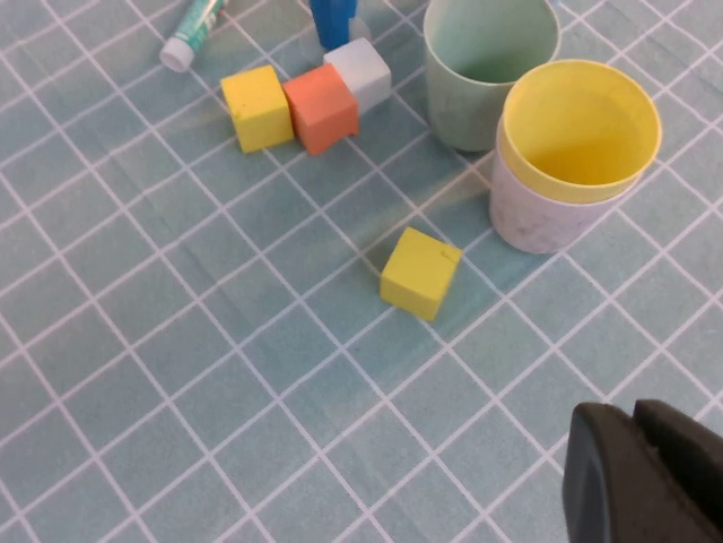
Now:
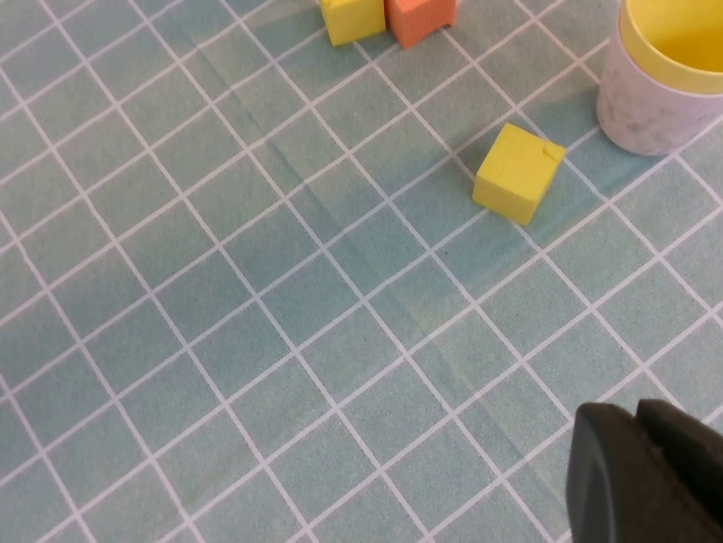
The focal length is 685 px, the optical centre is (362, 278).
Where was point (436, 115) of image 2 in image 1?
[344, 218]
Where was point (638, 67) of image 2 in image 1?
[520, 180]
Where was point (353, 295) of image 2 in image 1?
[267, 395]
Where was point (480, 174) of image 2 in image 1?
[385, 275]
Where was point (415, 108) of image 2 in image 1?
[323, 210]
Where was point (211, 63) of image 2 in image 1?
[124, 169]
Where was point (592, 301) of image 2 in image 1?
[496, 392]
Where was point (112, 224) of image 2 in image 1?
[19, 331]
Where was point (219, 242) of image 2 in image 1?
[130, 346]
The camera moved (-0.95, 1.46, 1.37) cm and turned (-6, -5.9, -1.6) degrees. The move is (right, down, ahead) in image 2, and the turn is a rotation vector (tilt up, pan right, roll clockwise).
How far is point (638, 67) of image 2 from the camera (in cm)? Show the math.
Same point in image 1: (520, 180)
Lens distortion: small
Without the rotation = (520, 180) rotated by (6, 5.9, 1.6) degrees = (605, 107)
Shift in y = 107 - 67 = 40 px
Pixels from centre = 107 - 278 = -171 px
Depth = (focal length * move down - pixels from centre * move ahead) / shift = (685 * 1.46 - (-171) * 1.37) / 40 = (1000.1 - (-234.27)) / 40 = 1234.37 / 40 = 30.9 cm
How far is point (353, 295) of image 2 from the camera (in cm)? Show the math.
Same point in image 1: (267, 395)
Lens distortion: small
Without the rotation = (267, 395) rotated by (6, 5.9, 1.6) degrees = (337, 320)
Shift in y = 320 - 295 = 25 px
Pixels from centre = 320 - 278 = 42 px
Depth = (focal length * move down - pixels from centre * move ahead) / shift = (685 * 1.46 - 42 * 1.37) / 25 = (1000.1 - 57.54) / 25 = 942.56 / 25 = 37.7 cm
